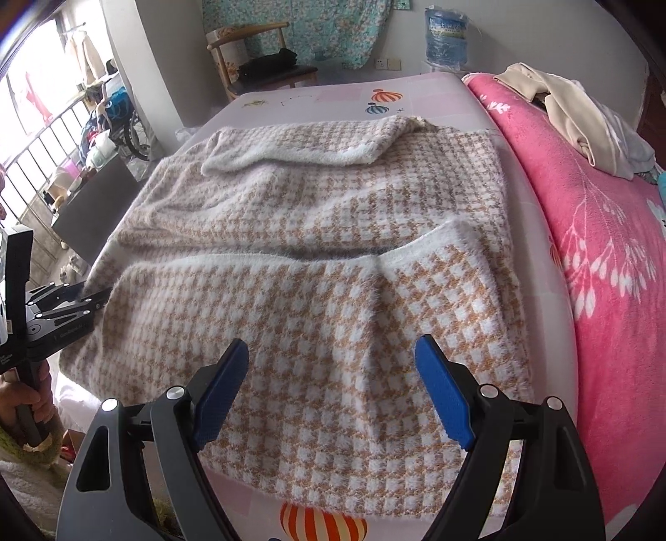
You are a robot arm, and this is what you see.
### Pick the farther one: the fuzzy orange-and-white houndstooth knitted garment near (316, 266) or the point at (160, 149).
the point at (160, 149)

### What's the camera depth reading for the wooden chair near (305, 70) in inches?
35.9 inches

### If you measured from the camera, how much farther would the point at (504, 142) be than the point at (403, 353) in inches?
4.0 inches

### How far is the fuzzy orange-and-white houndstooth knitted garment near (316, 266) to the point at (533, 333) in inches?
6.6 inches

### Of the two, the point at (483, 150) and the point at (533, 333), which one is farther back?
the point at (483, 150)

